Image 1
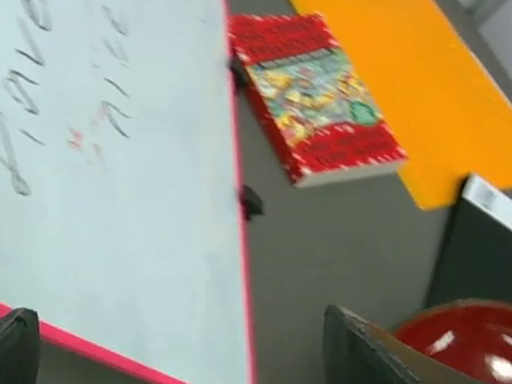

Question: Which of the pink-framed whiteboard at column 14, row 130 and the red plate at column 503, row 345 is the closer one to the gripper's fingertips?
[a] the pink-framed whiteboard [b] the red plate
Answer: a

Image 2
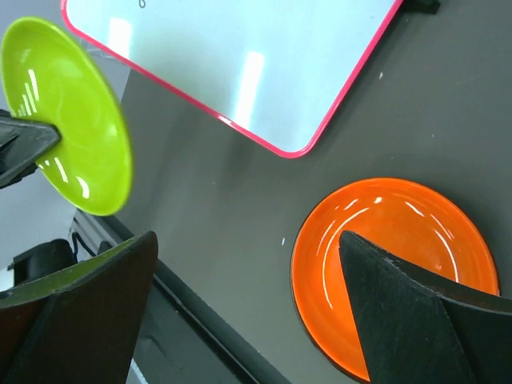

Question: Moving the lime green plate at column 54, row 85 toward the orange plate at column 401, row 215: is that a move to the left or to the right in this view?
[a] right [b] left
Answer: a

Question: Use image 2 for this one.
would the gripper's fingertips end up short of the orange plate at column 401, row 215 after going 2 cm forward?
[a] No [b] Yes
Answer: b

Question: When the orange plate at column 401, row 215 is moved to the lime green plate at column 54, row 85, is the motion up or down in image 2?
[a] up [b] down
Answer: a

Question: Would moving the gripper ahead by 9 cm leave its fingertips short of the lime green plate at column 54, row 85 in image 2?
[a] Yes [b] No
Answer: a

